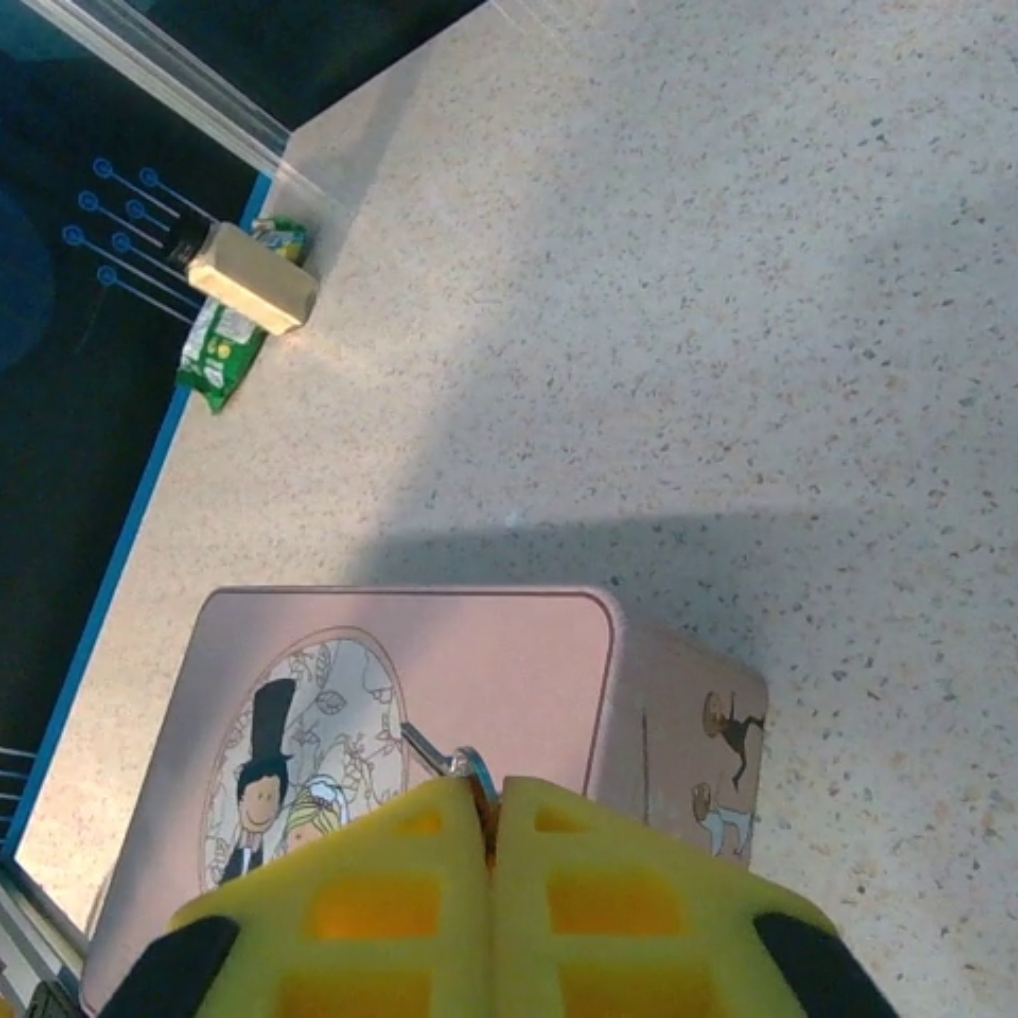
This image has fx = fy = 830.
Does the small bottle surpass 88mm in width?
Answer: no
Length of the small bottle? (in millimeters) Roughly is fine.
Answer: 110mm
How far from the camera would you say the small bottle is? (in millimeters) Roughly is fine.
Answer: 579mm
